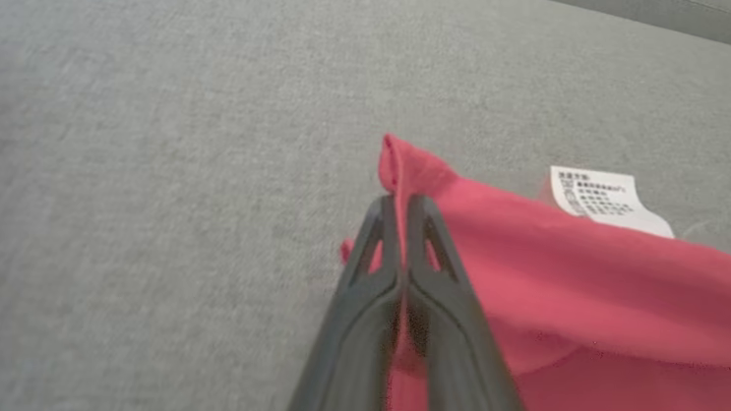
Operator: Can you tell how far pixel (536, 118) is from the camera? Tell me briefly.
Robot: It's roughly 21.3 cm from the lens.
Operator: Can you tell how far pixel (710, 230) is from the camera? Tell me briefly.
Robot: It's roughly 19.0 cm from the lens.
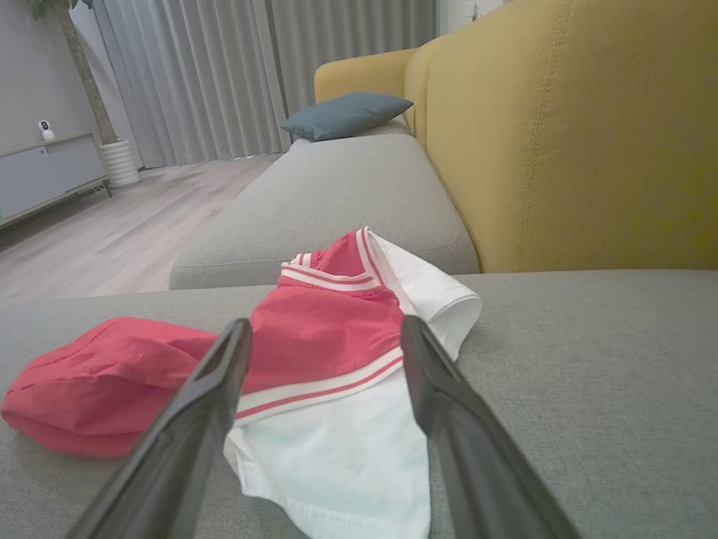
Operator: Can you tell how far pixel (69, 335) is from the camera? Tell me briefly.
Robot: It's roughly 38.8 cm from the lens.
Operator: Can you tell how far pixel (111, 139) is from the camera? Tell me briefly.
Robot: It's roughly 303.8 cm from the lens.
